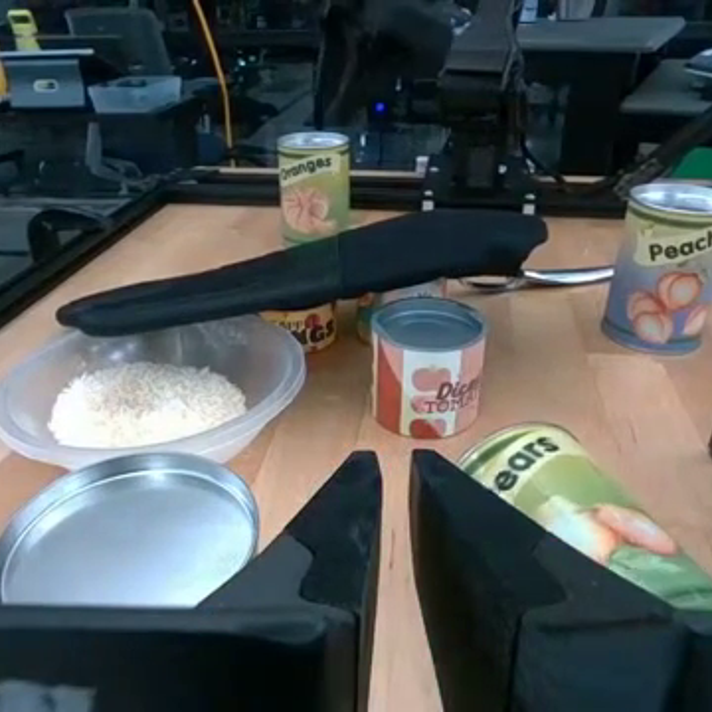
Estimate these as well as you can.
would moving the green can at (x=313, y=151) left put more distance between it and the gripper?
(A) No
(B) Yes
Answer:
B
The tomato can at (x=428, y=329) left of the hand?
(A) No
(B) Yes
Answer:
A
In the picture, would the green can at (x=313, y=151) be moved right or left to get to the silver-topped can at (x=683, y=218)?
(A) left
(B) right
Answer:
B
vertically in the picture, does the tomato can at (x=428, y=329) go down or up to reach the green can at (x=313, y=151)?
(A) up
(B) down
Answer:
A
